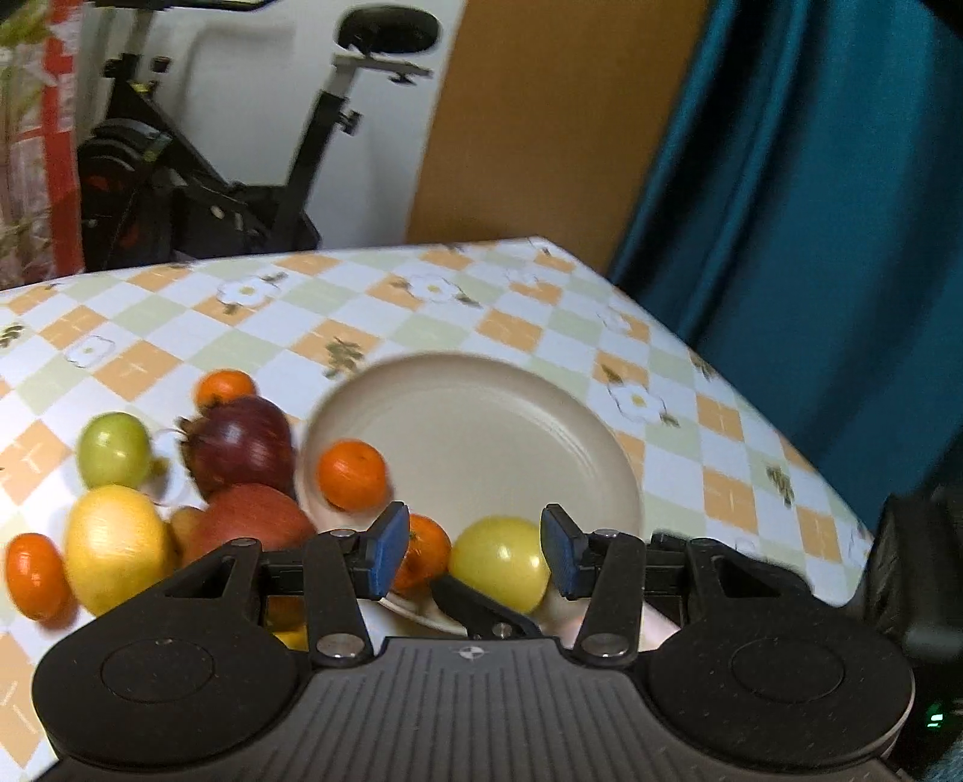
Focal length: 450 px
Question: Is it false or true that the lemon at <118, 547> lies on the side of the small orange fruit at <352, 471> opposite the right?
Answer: true

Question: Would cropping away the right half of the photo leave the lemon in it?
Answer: yes

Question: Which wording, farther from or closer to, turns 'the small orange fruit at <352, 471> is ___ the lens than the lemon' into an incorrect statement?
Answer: closer to

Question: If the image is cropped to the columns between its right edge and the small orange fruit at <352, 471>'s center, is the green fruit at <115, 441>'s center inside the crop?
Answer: no

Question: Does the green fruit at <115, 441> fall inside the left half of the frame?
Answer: yes

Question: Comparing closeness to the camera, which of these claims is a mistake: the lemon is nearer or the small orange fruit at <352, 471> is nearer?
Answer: the small orange fruit is nearer

